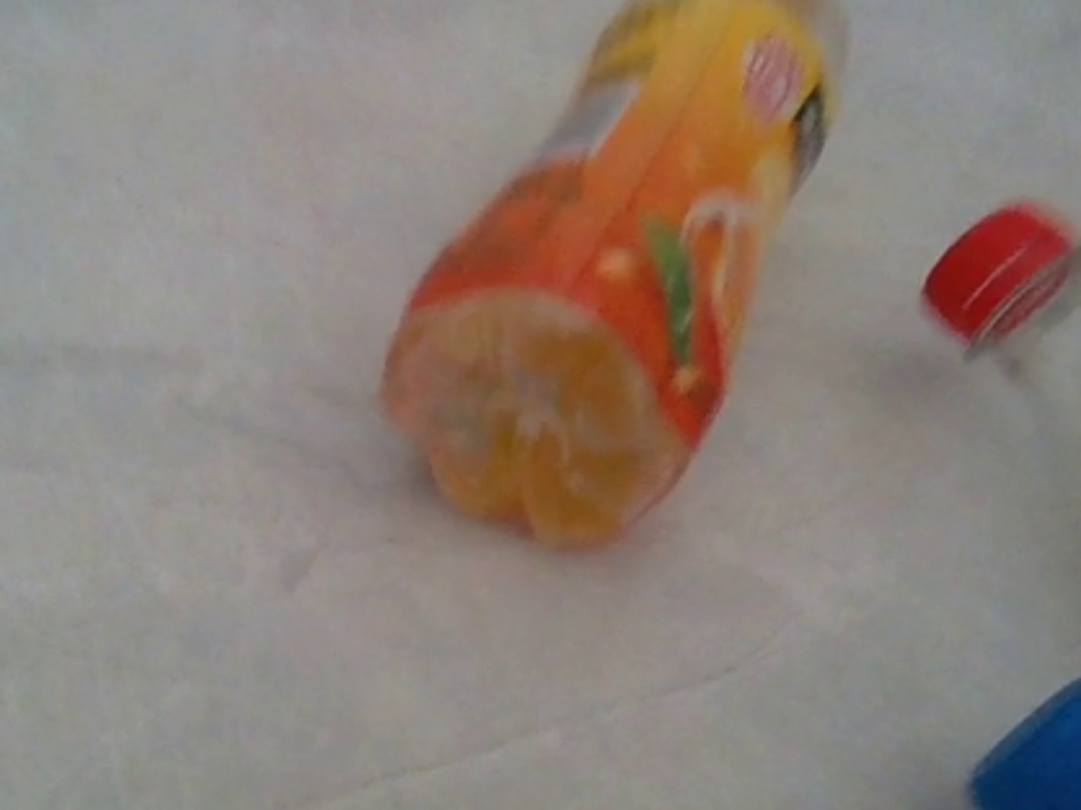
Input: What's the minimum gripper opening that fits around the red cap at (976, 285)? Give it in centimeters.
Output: Approx. 2.2 centimeters.
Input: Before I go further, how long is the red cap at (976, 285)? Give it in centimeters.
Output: Approx. 3.1 centimeters.
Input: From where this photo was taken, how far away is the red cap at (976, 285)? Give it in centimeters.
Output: Approx. 21.4 centimeters.
